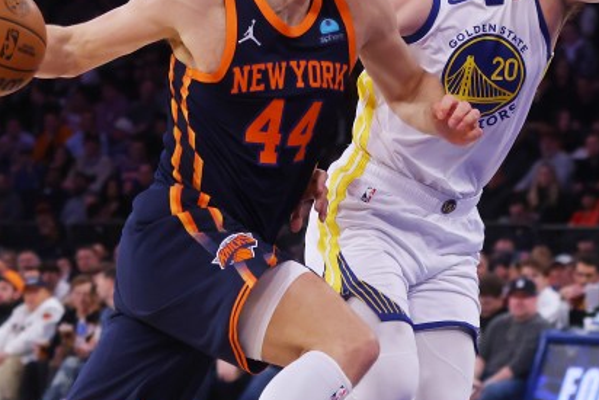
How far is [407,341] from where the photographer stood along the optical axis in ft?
19.7

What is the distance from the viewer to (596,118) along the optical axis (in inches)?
805

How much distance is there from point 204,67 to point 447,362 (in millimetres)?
1323

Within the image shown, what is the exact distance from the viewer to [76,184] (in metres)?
22.7

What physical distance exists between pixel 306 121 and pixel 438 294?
1.00 m

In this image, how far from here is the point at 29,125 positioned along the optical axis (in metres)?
26.0

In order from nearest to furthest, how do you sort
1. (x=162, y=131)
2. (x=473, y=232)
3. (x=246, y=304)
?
(x=246, y=304) < (x=473, y=232) < (x=162, y=131)

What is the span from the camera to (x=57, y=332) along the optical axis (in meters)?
18.6

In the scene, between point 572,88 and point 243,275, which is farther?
point 572,88

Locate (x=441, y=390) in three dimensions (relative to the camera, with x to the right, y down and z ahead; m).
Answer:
(0.43, 0.58, 6.16)

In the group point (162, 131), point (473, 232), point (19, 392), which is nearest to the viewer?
point (473, 232)

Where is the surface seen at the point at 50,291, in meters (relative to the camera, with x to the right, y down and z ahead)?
(-2.36, 0.87, 19.28)

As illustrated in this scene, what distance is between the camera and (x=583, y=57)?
70.4ft

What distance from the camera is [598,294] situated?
1682 cm

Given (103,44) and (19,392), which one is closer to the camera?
(103,44)

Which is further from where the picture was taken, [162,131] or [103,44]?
[162,131]

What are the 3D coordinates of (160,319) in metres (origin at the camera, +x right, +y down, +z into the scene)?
(-0.36, 0.31, 5.33)

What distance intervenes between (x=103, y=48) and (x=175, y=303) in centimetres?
69

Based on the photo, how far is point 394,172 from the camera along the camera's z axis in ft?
20.9

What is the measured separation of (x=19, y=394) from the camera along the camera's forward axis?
18716 mm

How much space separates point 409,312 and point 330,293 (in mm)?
892

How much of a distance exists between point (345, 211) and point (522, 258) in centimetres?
1111

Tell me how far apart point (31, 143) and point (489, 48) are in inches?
733
